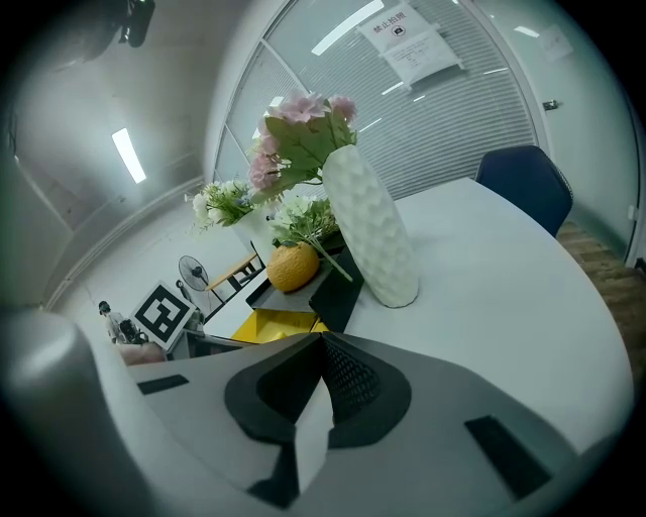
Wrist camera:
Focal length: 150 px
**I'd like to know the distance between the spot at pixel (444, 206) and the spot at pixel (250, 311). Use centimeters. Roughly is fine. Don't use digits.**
Sixty-five centimetres

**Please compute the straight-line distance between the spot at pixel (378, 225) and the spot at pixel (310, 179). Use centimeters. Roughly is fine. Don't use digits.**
Ten centimetres

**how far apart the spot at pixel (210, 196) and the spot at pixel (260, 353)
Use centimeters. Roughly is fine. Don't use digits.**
Thirty-six centimetres

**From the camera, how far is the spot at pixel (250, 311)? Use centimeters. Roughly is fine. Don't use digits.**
Forty-two centimetres

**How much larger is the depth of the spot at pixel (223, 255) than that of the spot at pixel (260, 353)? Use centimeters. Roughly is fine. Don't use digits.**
Three hundred nine centimetres

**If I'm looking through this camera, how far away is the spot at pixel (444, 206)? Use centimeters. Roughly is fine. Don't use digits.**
Thirty-six centimetres

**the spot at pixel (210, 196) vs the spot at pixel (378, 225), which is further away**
The spot at pixel (210, 196)

